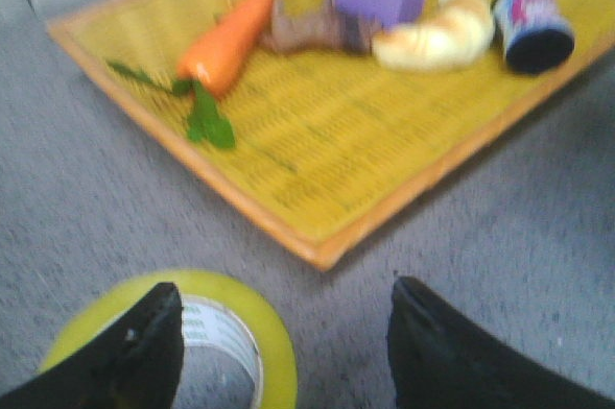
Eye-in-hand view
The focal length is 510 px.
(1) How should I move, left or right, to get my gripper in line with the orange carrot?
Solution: The orange carrot? left.
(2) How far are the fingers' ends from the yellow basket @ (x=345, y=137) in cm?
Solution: 27.3 centimetres from the fingertips.
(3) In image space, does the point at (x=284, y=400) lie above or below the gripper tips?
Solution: In the image, the point at (x=284, y=400) is below the gripper tips.
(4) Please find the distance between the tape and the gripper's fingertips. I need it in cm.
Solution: The gap is 13.2 centimetres.
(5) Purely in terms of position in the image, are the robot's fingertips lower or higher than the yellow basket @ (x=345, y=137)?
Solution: In the image, the robot's fingertips appear lower than the yellow basket @ (x=345, y=137).
